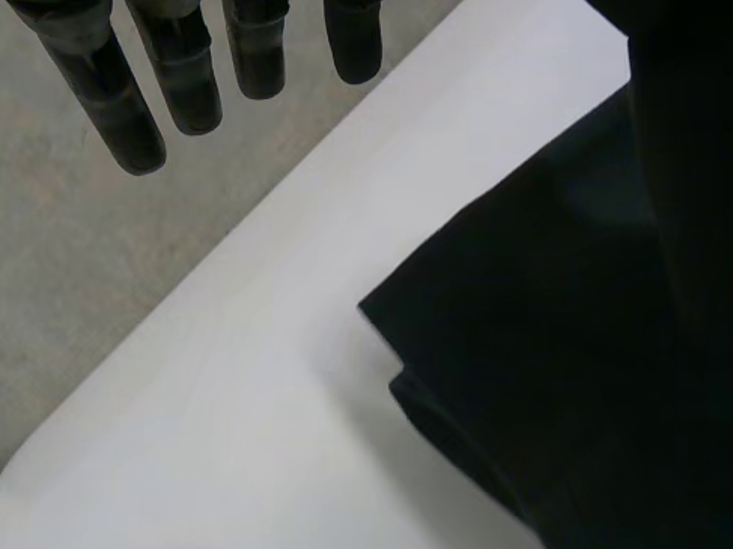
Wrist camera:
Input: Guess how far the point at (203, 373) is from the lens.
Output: 16.1 in.
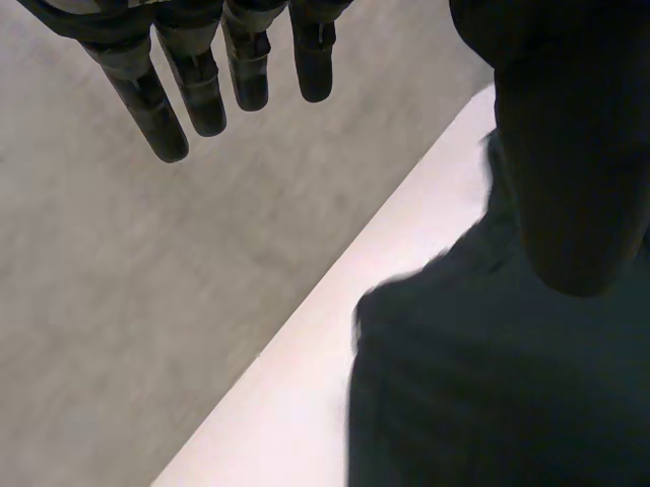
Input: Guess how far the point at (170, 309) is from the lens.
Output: 25.8 in.
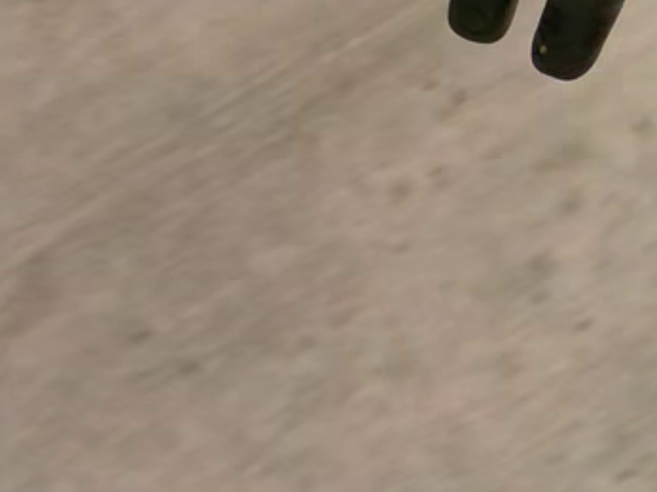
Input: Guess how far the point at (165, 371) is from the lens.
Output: 19.5 in.
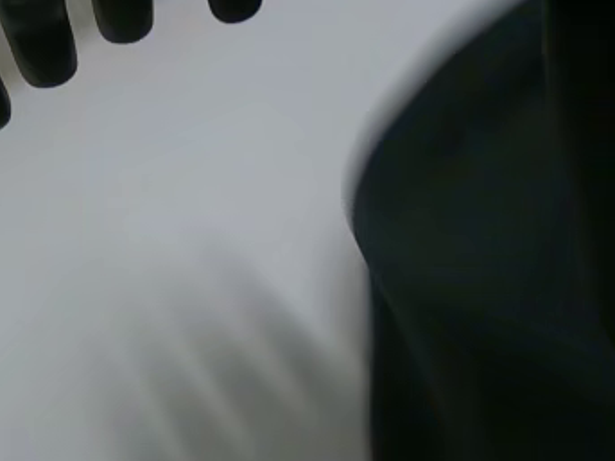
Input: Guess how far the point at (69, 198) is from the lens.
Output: 17.9 in.
